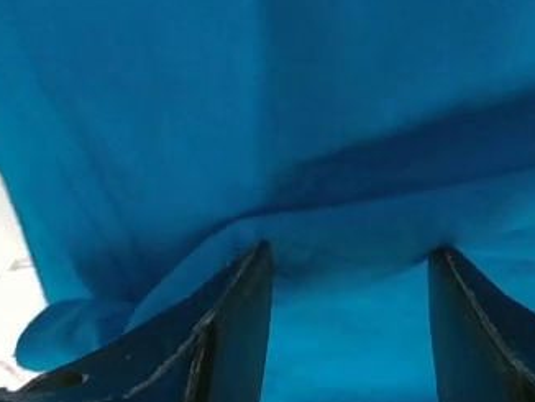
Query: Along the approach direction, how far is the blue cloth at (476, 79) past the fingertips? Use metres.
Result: 0.020 metres.
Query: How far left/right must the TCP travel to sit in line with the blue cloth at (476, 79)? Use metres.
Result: Roughly 0.027 metres right.
